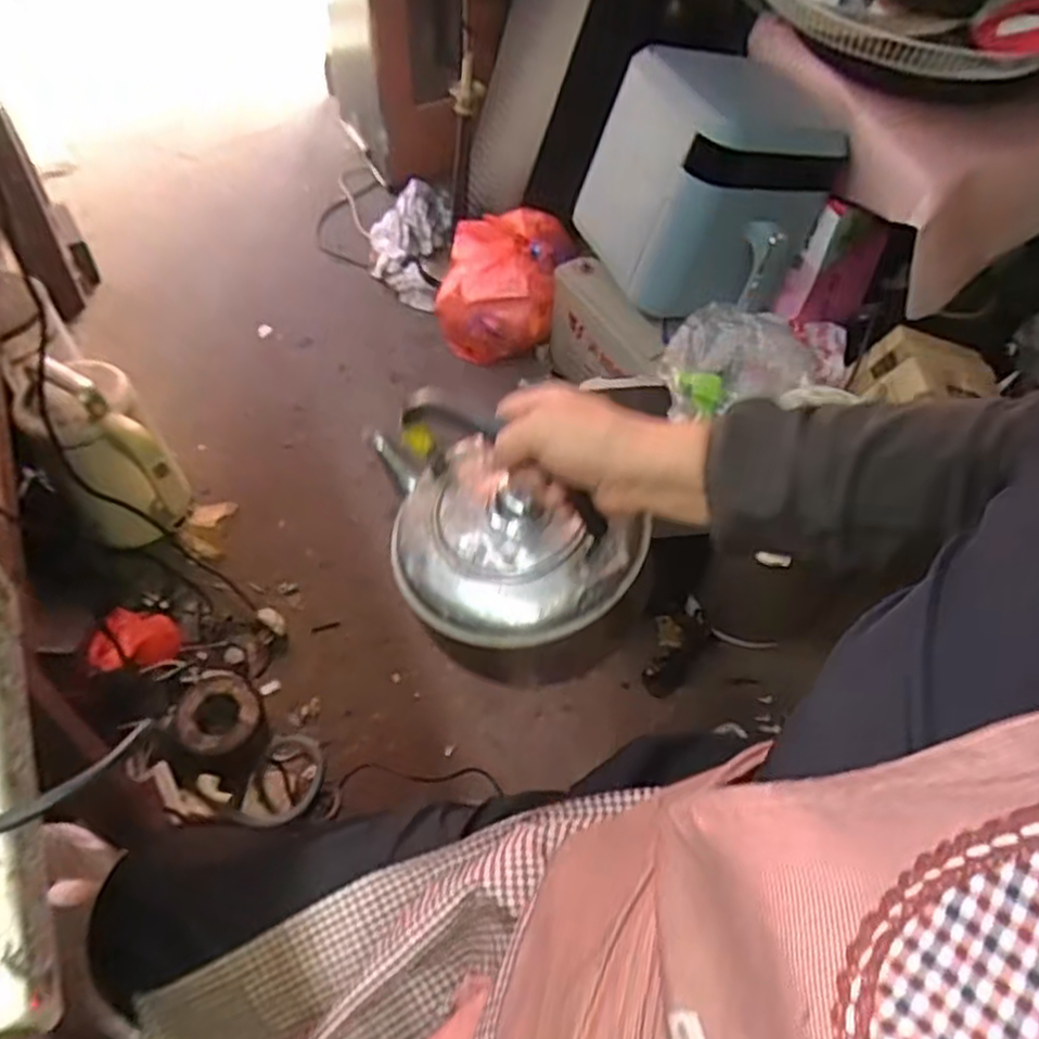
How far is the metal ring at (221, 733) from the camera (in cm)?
107.5
